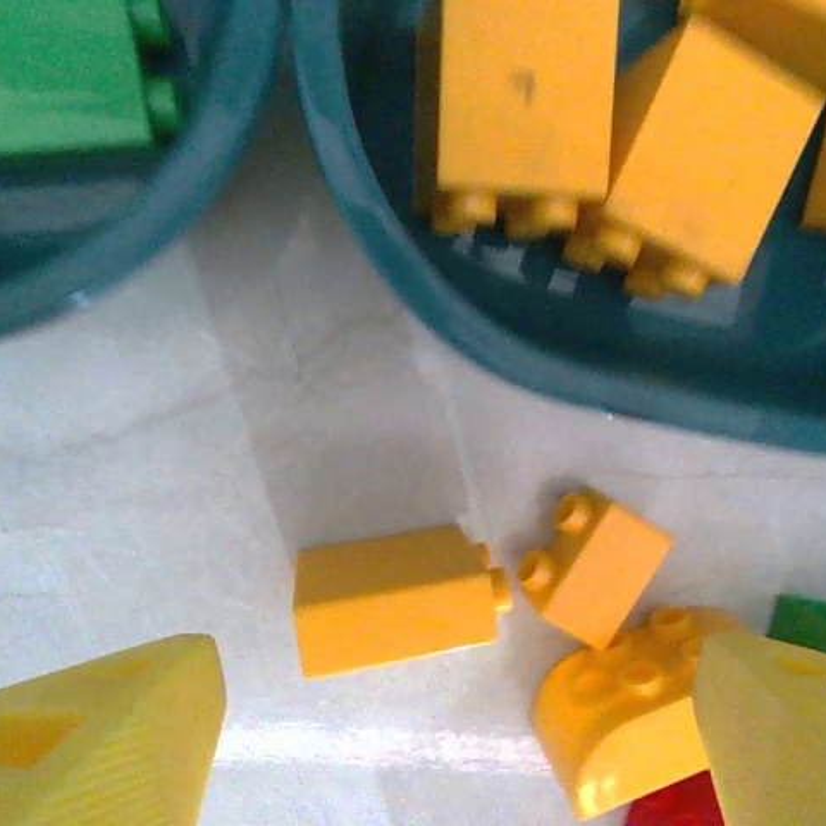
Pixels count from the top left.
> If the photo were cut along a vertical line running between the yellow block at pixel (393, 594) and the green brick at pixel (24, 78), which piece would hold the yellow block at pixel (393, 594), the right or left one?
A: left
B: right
B
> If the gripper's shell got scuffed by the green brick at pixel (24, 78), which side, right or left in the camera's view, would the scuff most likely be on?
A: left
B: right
A
